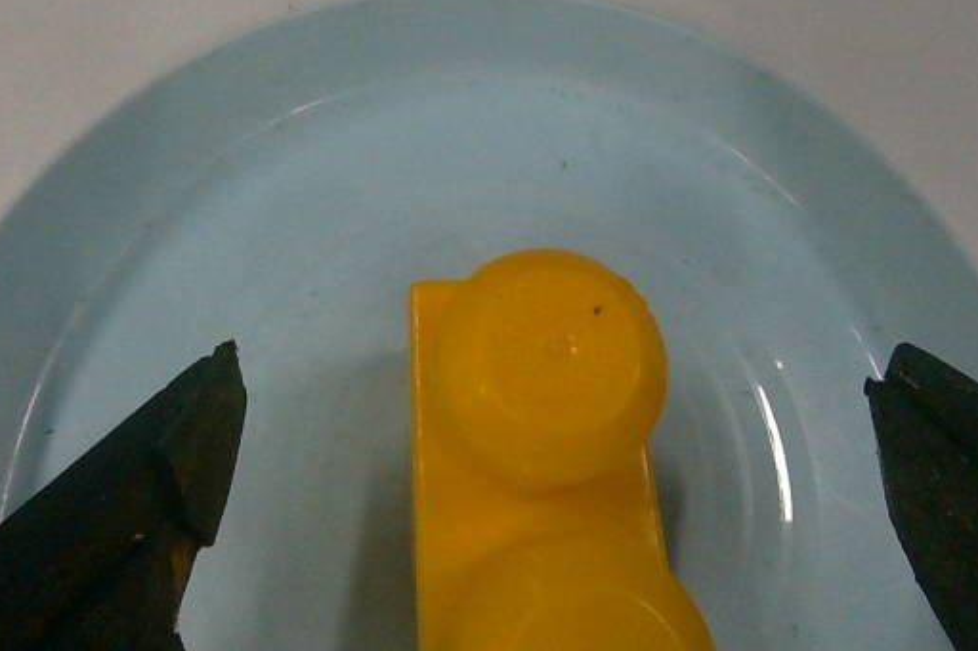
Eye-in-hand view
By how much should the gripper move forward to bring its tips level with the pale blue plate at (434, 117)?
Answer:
Approximately 72 mm.
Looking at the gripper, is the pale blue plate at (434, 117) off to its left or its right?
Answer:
Left.
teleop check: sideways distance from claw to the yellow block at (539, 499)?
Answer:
3 mm left.
